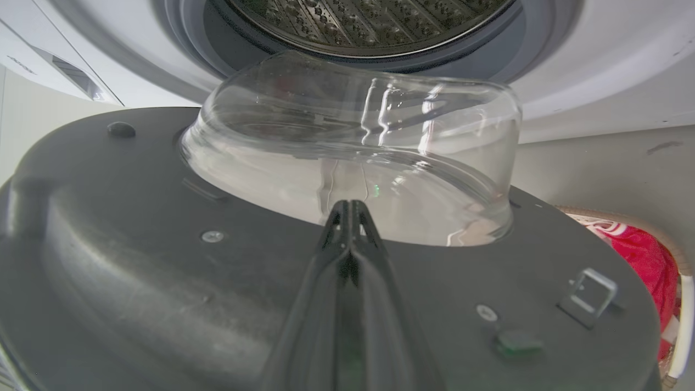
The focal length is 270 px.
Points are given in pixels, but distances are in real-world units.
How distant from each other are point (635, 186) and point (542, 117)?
0.25 metres

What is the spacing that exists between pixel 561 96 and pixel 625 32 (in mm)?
114

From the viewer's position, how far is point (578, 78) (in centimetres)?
27.0

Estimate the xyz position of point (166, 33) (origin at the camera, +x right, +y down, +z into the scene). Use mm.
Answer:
(-167, -149, 240)

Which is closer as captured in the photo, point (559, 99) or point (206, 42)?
point (206, 42)

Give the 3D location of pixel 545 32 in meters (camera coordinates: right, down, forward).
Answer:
(0.162, -0.134, 0.214)

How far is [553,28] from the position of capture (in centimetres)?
20.9

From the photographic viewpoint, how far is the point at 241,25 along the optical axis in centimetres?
34.0

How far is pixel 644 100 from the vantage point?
288 mm

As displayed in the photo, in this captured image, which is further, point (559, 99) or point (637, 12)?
point (559, 99)

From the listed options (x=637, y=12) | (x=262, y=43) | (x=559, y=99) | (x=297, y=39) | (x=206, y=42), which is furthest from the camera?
(x=297, y=39)

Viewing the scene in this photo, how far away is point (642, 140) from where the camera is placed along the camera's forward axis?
0.43m

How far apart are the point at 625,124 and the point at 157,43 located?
1.981 ft

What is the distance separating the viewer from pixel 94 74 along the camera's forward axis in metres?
0.28

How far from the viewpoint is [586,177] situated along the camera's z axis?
1.633ft

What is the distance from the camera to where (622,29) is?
19.6cm

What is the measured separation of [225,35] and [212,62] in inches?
1.43
